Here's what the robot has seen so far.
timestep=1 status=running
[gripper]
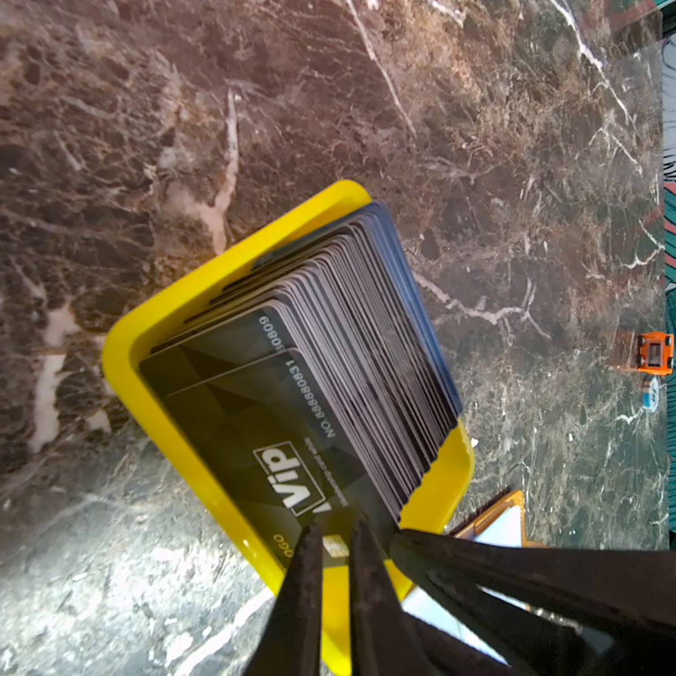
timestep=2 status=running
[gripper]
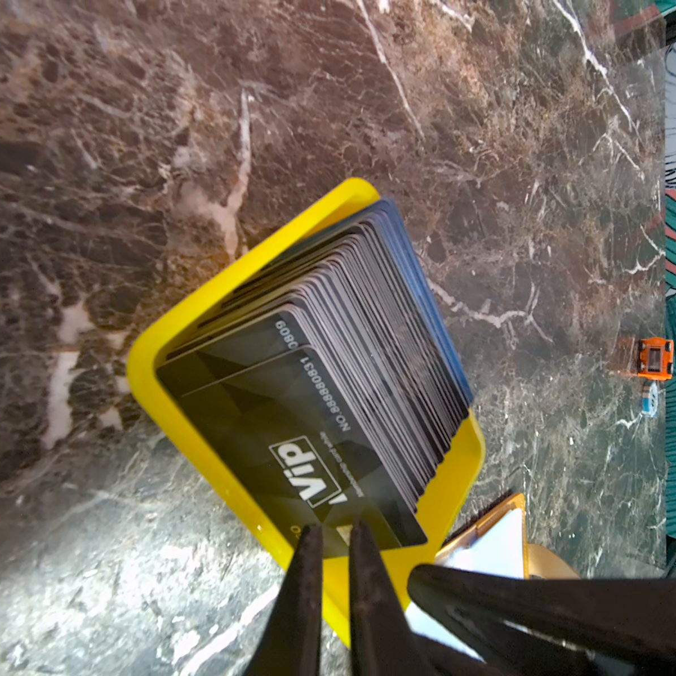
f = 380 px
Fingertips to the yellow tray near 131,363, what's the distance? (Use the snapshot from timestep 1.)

The fingertips are 2.5 inches from the yellow tray near 131,363.

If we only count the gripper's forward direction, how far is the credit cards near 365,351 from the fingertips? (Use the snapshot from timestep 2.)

1.7 inches along the approach axis.

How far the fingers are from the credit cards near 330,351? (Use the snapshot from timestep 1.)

That's about 1.9 inches.

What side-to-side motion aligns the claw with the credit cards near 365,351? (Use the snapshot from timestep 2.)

Maybe 0.5 inches to the right.

